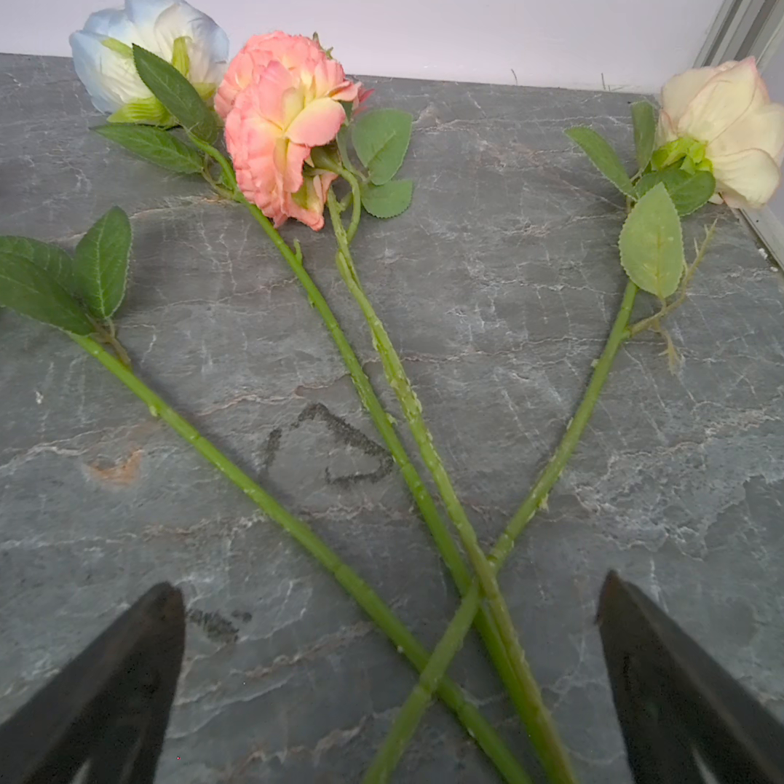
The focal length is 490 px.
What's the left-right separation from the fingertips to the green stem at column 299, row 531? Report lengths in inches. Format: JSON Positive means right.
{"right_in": -1.1}
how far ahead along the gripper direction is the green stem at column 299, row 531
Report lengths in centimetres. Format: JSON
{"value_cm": 5.7}
